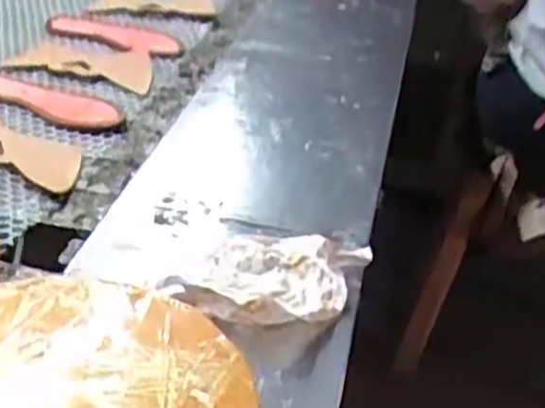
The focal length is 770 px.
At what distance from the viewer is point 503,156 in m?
1.28

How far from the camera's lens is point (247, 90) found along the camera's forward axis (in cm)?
92.4

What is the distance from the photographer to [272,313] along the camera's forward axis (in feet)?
1.84

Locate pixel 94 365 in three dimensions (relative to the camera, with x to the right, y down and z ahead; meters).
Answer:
(-0.104, 0.095, 0.444)

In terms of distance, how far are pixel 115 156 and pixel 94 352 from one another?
1.360 ft

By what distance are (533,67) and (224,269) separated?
77.7cm

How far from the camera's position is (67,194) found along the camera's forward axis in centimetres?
74.9

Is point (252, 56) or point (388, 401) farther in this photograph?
point (388, 401)

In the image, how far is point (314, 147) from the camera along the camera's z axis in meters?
0.80

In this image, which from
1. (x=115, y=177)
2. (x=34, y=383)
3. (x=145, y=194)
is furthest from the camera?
(x=115, y=177)

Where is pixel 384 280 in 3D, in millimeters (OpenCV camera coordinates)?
(201, 139, 1394)

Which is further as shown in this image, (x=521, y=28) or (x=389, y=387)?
(x=389, y=387)

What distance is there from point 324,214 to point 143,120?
27.5 cm

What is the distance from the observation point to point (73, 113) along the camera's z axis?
892 millimetres

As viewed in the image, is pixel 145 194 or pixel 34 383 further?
pixel 145 194

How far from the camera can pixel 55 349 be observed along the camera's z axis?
44.9cm

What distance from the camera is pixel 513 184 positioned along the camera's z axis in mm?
1297

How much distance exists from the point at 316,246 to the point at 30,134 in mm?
401

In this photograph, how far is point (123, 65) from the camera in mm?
1028

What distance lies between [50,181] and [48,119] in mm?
163

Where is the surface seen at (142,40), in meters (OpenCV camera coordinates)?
(-0.192, -0.243, 1.127)

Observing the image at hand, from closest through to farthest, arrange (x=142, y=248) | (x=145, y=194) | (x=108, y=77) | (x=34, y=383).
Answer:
1. (x=34, y=383)
2. (x=142, y=248)
3. (x=145, y=194)
4. (x=108, y=77)

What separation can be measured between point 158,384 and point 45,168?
412mm
